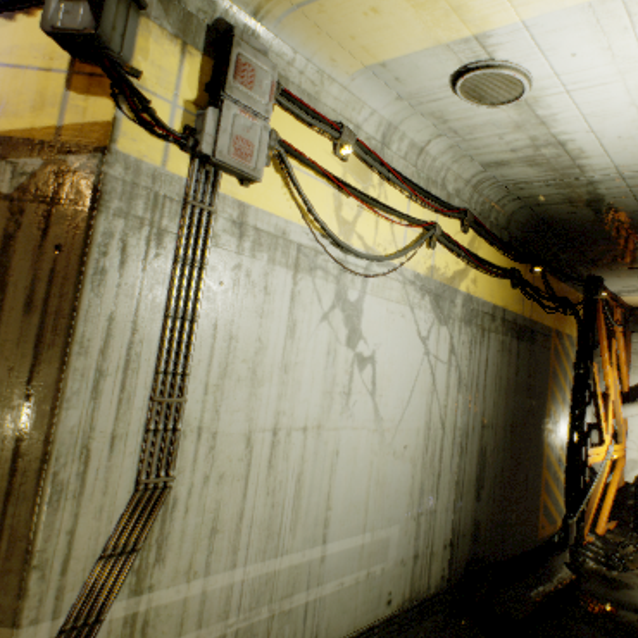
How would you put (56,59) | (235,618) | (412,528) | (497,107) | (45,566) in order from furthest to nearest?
1. (412,528)
2. (497,107)
3. (235,618)
4. (56,59)
5. (45,566)

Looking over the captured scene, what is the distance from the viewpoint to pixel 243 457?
17.4ft

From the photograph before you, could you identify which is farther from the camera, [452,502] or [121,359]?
[452,502]

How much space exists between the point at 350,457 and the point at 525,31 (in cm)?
479

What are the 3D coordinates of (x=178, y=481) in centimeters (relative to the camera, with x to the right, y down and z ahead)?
(-112, 133, 480)

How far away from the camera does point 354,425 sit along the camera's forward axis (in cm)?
648

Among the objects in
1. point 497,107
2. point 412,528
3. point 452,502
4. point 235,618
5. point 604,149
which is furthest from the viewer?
point 452,502

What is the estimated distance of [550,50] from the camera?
4.90 metres

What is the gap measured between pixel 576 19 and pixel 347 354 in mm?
4014

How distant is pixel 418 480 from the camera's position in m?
7.56

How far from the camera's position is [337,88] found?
234 inches

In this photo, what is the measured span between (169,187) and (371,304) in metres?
2.88

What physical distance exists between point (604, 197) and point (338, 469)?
236 inches

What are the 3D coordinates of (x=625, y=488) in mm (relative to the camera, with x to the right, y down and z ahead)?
(9870, 5450, 16772)

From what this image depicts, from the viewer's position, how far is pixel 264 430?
17.9ft

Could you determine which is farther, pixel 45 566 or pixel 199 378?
pixel 199 378

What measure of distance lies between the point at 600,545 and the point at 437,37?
1426 centimetres

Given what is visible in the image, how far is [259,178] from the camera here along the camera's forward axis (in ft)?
16.5

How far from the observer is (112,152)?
427 centimetres

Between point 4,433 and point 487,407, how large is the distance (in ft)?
23.3

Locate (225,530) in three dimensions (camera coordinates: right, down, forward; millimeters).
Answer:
(-797, 1876, 5167)

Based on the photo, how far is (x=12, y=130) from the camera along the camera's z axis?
4361mm
